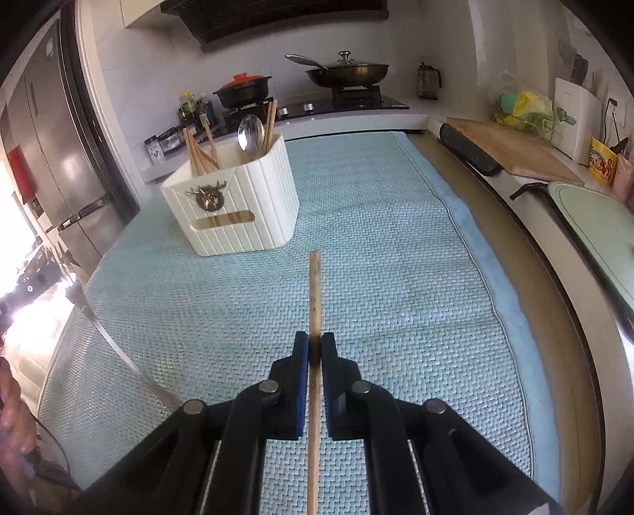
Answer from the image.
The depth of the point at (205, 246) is 322 millimeters.
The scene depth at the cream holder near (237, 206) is 268 millimeters.
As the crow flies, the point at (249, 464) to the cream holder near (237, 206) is 266 millimeters.
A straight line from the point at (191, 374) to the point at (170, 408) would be 45 millimeters long.
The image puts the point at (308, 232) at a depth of 334 millimeters.
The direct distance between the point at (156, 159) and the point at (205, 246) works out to 728 millimeters.
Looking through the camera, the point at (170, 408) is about 185 millimeters away.
